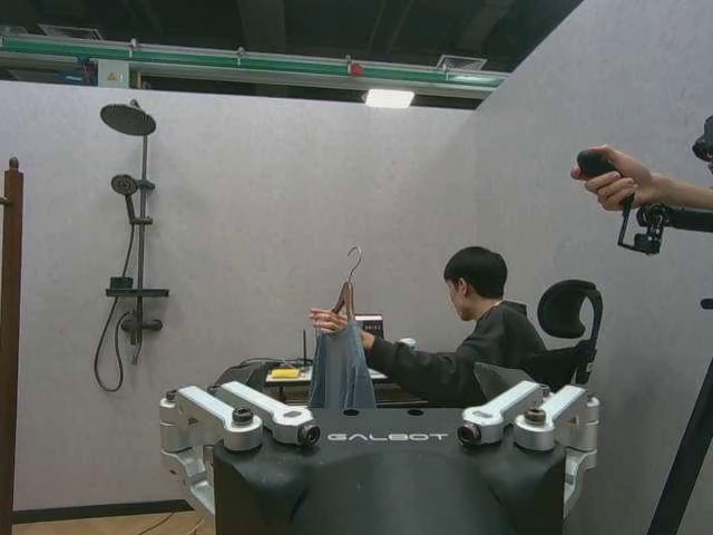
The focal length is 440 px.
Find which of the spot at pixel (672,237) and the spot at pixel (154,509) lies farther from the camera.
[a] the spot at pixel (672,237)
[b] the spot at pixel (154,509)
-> b
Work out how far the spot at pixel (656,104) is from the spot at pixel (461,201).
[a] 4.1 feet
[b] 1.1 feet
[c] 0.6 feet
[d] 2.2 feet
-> a
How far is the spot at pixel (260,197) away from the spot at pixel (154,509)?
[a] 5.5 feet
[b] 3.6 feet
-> a
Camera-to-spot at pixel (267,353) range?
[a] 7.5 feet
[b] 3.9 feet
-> a
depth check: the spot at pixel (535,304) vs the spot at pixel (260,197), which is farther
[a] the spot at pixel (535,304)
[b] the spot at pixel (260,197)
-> b
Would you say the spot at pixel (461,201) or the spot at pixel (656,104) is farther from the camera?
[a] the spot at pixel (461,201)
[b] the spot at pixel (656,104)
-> a
